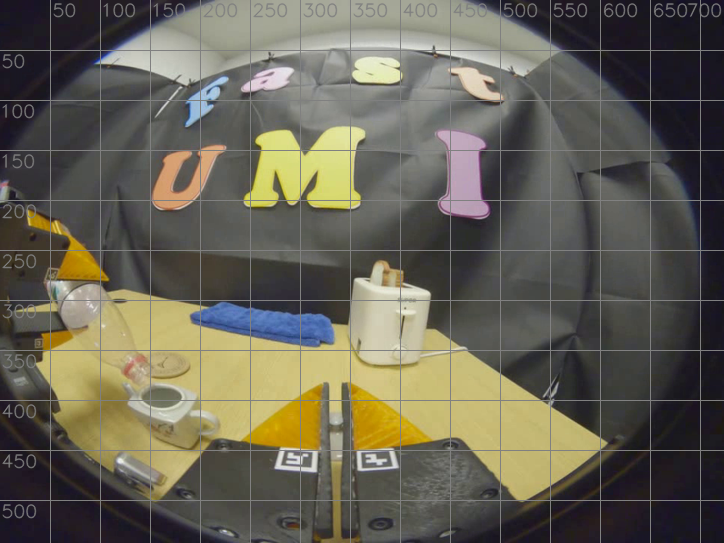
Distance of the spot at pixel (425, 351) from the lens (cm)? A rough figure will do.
55 cm
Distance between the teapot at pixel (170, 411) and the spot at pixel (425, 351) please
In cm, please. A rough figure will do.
53 cm
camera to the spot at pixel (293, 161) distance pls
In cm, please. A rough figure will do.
69 cm
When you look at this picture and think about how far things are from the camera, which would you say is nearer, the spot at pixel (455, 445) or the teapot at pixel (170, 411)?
The spot at pixel (455, 445)
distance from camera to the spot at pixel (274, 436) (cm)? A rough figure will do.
7 cm
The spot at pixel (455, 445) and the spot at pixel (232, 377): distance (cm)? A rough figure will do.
36 cm
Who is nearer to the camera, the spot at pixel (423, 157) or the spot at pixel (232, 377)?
The spot at pixel (232, 377)
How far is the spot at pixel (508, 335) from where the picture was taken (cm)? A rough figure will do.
65 cm
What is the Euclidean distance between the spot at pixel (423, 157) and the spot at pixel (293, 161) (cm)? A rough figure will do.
39 cm
